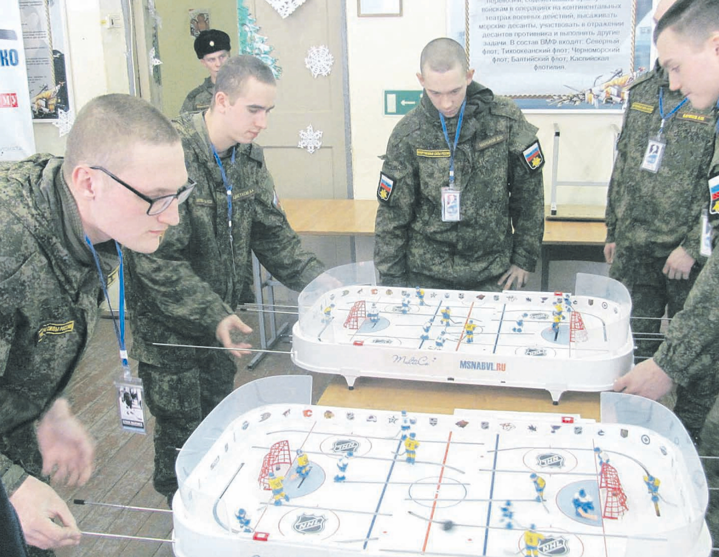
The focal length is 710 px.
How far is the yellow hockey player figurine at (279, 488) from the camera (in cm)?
156.7
